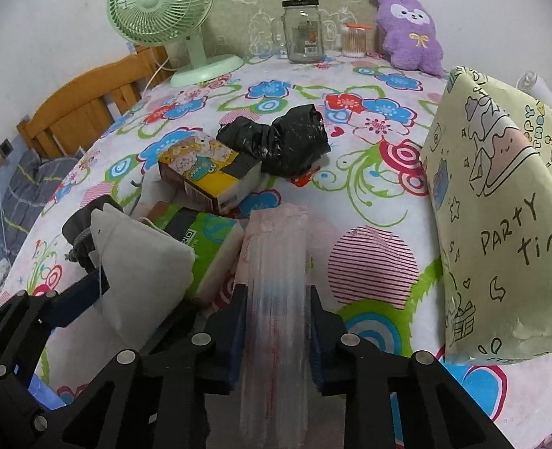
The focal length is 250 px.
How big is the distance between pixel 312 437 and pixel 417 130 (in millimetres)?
285

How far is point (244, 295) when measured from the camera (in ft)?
0.351

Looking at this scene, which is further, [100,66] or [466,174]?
[100,66]

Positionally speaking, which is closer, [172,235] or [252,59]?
[172,235]

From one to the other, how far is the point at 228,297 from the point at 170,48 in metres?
0.696

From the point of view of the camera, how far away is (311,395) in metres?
0.100

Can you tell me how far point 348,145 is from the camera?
21.7cm

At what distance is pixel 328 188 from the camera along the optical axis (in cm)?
18.4

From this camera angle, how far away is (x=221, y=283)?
0.142 meters

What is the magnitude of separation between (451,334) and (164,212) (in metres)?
0.188

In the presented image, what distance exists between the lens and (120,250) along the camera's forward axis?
0.347ft

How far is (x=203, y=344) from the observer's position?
73 mm

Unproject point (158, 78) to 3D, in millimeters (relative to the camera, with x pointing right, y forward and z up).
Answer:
(-323, 542, 407)

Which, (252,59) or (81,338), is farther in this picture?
(252,59)

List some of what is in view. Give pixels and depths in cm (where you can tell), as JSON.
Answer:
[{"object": "yellow gift-wrapped parcel", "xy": [504, 212]}, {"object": "green tissue pack", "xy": [208, 244], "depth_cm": 13.7}, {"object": "flowered cloth", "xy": [372, 212], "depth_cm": 16.4}, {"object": "cartoon-printed box", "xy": [208, 172], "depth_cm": 16.6}, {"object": "crumpled black bag", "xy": [277, 141], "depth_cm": 18.6}, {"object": "clear plastic sleeve", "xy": [277, 276]}]

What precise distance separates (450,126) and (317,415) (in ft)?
0.580

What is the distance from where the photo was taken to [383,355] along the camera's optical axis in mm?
69

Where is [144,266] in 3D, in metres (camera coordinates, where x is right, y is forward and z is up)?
(-0.062, 0.104, -0.019)
